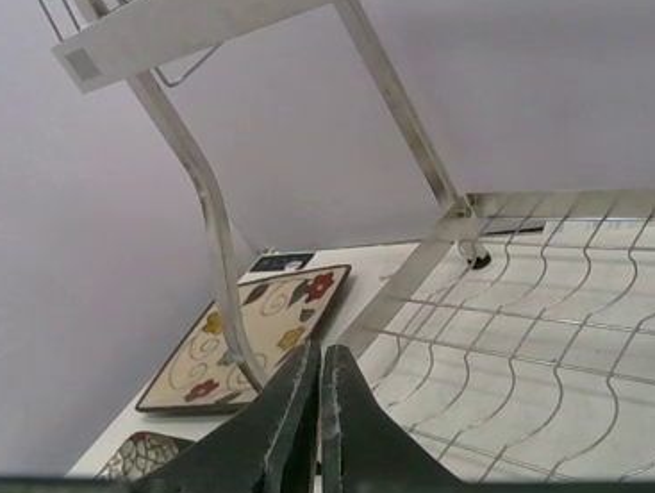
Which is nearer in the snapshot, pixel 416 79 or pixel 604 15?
pixel 604 15

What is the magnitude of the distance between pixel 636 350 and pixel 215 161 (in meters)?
0.606

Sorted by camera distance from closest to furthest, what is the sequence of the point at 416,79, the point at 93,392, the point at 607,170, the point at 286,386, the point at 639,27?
1. the point at 286,386
2. the point at 639,27
3. the point at 607,170
4. the point at 416,79
5. the point at 93,392

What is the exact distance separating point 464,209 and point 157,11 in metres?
0.404

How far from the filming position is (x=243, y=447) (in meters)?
0.090

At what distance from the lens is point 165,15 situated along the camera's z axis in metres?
0.315

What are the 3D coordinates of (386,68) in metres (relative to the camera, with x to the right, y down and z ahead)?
(0.050, -0.148, 0.591)

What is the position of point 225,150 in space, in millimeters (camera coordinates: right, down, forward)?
(-130, -121, 910)

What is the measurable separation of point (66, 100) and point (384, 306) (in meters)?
0.473

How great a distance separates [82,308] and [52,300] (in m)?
0.038

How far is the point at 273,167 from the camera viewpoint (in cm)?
88.0

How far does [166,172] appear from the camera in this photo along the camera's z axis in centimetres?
93.7

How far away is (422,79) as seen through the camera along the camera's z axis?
0.680 meters

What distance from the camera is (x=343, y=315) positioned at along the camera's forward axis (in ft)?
2.456

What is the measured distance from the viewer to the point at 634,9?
20.89 inches

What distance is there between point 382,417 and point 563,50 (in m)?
0.549

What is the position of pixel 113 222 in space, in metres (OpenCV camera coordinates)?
(-0.266, -0.029, 0.880)

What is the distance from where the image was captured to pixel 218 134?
898 mm

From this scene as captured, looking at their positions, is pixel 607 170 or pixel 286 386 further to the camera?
pixel 607 170

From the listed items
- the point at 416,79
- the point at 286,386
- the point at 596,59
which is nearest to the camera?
the point at 286,386

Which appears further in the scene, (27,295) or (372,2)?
(27,295)

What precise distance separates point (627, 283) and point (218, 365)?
437 millimetres

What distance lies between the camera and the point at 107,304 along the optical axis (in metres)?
0.870
